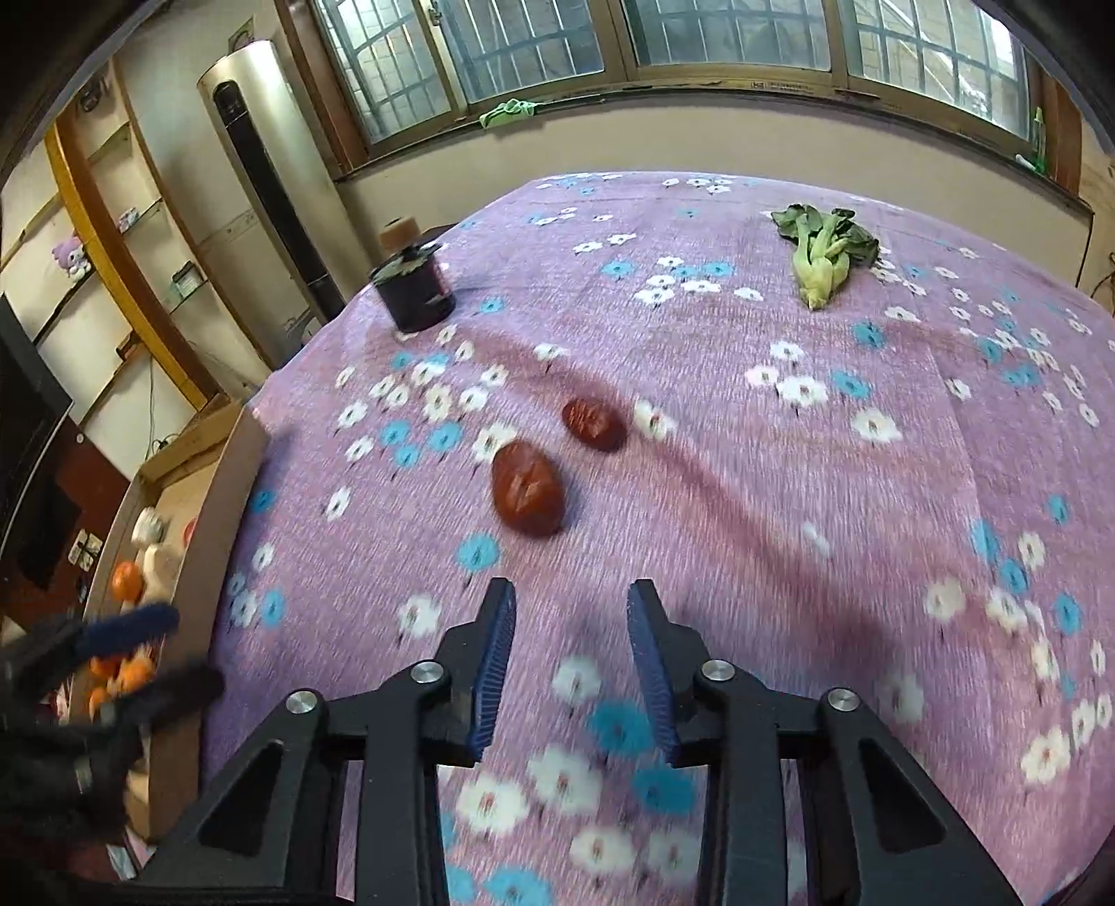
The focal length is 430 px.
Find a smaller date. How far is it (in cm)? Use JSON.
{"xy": [594, 422], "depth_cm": 19.2}
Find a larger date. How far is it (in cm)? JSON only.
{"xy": [526, 486], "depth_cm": 16.8}
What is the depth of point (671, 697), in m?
0.074
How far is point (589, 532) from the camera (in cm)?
17.6
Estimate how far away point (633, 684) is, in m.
0.136
